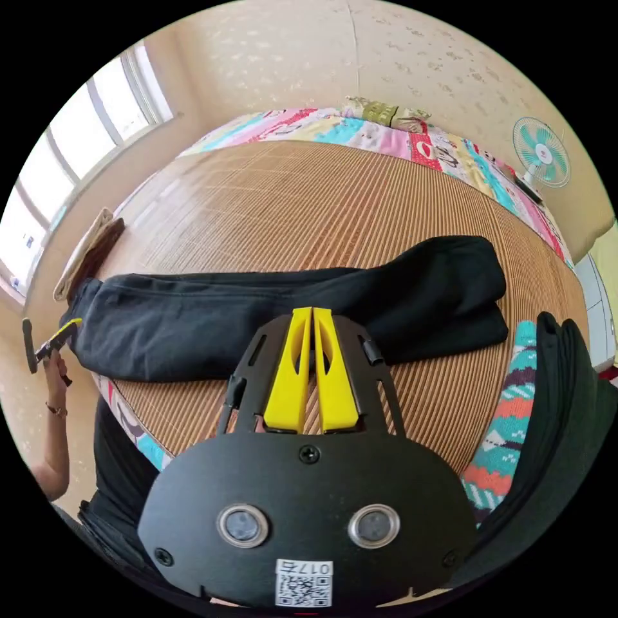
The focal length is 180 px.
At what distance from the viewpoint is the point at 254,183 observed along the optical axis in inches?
13.20

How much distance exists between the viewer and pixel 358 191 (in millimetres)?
296

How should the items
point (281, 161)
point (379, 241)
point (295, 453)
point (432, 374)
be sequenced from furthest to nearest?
point (281, 161)
point (379, 241)
point (432, 374)
point (295, 453)

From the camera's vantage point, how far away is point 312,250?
251 mm

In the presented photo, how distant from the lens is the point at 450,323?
18.2 cm

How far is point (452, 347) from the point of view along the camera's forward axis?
0.566ft

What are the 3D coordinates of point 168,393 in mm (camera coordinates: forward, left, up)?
(192, 194, -108)

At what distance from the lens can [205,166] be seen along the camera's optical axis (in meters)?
0.433

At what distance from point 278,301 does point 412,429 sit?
0.214 metres

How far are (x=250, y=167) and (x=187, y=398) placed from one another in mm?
541

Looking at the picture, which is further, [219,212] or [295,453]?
[219,212]

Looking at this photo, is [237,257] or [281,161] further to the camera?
[281,161]

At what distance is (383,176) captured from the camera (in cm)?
31.2

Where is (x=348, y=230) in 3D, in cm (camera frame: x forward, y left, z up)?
(26.0, -6.5, 13.4)

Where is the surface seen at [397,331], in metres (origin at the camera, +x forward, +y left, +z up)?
(0.180, -0.098, -0.017)

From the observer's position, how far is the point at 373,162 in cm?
34.1

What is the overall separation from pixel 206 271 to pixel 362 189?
1.082 ft

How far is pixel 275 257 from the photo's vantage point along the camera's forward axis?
0.828 ft

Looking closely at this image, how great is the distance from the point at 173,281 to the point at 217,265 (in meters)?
0.085

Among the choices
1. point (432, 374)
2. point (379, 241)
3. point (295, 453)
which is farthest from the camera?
point (379, 241)

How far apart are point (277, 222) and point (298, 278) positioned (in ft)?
0.428

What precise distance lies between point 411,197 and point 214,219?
0.401 metres

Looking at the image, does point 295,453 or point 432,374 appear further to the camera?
point 432,374
